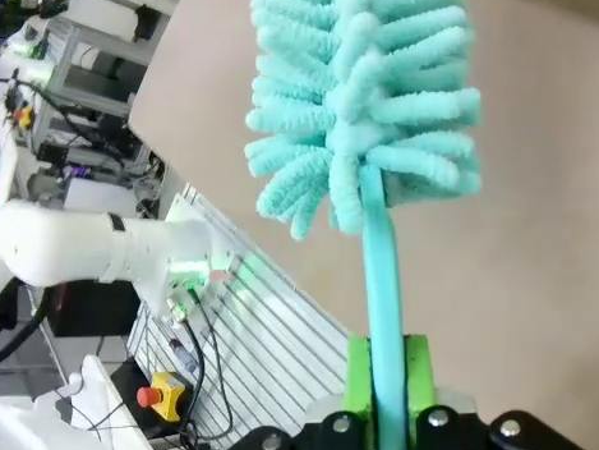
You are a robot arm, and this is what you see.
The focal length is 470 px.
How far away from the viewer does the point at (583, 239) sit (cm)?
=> 33 cm
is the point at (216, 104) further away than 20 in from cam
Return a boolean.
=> true
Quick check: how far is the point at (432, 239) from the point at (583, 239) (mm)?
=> 141 mm
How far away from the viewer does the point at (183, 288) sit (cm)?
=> 83 cm
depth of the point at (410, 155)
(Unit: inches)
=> 5 in
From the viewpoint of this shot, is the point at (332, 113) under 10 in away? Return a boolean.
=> true
